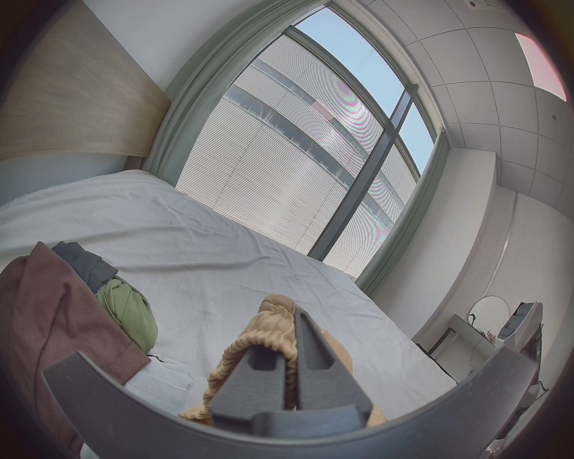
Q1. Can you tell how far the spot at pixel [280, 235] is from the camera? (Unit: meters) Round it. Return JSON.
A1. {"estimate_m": 1.38}

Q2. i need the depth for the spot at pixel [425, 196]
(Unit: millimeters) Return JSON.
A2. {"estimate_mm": 1581}

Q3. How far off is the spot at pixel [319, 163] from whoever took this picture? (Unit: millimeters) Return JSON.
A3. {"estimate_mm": 1277}

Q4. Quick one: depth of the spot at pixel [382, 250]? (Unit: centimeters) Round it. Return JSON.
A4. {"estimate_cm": 164}

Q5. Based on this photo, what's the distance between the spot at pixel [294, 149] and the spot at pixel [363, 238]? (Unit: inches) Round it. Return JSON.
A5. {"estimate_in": 48}

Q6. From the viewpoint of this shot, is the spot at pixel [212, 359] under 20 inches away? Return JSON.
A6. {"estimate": true}

